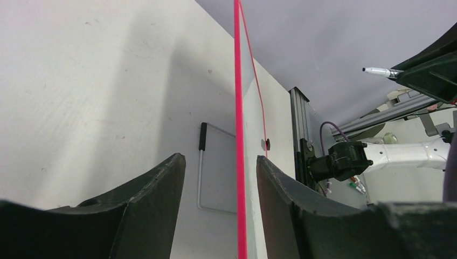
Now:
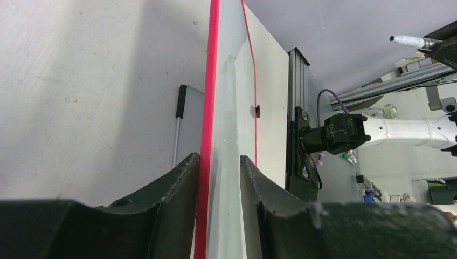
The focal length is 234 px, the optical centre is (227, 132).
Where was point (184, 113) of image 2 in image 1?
[206, 146]
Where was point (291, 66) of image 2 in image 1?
[292, 103]
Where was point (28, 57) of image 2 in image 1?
[91, 105]
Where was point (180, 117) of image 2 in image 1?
[203, 149]
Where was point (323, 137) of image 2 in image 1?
[329, 165]
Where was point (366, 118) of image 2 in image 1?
[366, 145]
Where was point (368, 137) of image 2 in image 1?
[371, 162]
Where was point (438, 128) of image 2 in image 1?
[435, 149]
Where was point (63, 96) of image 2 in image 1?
[115, 134]
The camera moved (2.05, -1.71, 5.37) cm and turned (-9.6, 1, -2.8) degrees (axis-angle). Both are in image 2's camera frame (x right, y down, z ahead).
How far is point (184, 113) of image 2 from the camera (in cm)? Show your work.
In image 1: (206, 146)
Lens distortion: small
Corrected for the turn = (206, 146) rotated by (9.6, -1, 2.8) degrees = (202, 106)
Disparity in x = 202 − 184 = 18 px
Pixels from centre = 202 − 227 = -25 px
Depth = (focal length × move right − pixels from centre × move ahead) ÷ disparity = (234 × 2.05 − (-25) × 5.37) ÷ 18 = (479.7 − (-134.25)) ÷ 18 = 613.95 ÷ 18 = 34.1 cm
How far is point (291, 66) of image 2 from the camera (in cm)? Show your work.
In image 1: (292, 103)
Lens distortion: small
Corrected for the turn = (292, 103) rotated by (9.6, -1, 2.8) degrees = (292, 65)
Disparity in x = 292 − 291 = 1 px, too small to triangulate
Depth by eye ≈ 69.7 cm
